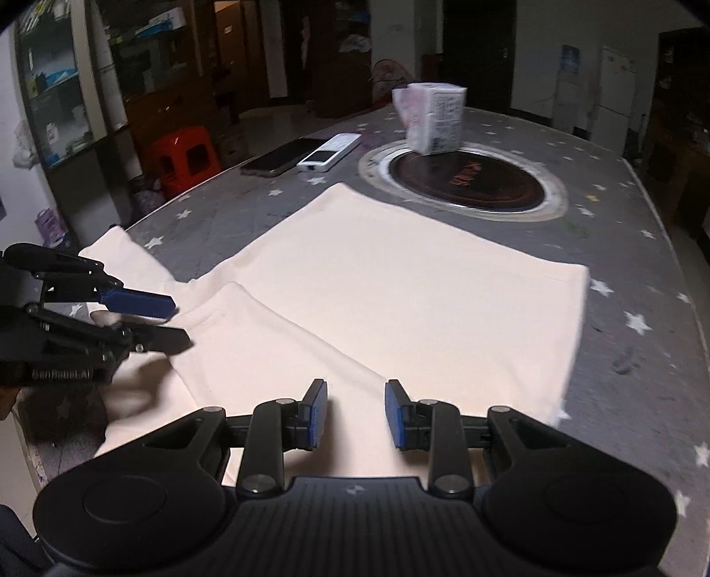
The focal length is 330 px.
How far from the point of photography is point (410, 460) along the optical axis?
0.153 m

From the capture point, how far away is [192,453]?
61mm

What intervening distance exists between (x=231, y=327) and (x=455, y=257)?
7.47 inches

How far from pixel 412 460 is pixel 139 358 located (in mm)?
198

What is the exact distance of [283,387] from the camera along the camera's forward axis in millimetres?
189

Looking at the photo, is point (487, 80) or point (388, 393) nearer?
point (388, 393)

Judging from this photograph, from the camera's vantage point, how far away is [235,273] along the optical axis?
10.51 inches

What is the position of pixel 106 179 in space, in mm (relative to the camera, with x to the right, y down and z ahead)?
(-1438, -738, 1403)

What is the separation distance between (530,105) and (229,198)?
15.375 feet

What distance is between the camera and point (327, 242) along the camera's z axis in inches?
11.58

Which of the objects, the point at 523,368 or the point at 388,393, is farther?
the point at 523,368

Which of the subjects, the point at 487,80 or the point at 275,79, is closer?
the point at 487,80

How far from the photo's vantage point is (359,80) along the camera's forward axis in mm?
3336

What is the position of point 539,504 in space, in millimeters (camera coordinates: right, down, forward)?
(32, 34, 43)

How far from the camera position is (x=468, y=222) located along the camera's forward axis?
0.331m

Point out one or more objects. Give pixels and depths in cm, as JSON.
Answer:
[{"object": "red stool", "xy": [184, 156], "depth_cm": 162.2}]

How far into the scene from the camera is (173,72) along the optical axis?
1.567 m

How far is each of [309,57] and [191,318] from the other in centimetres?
402.4
